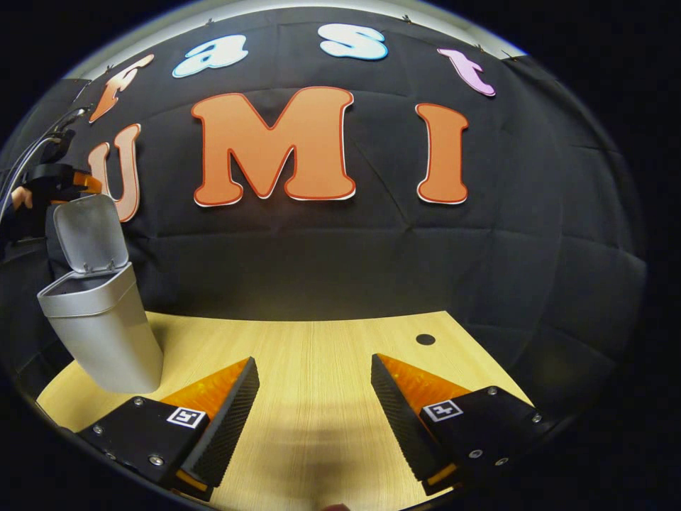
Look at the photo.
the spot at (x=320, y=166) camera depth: 45.6 centimetres
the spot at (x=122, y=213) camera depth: 39.2 centimetres
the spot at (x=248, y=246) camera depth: 50.8 centimetres
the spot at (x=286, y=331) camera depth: 59.1 centimetres
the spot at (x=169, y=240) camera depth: 46.2 centimetres
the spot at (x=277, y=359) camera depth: 47.6 centimetres
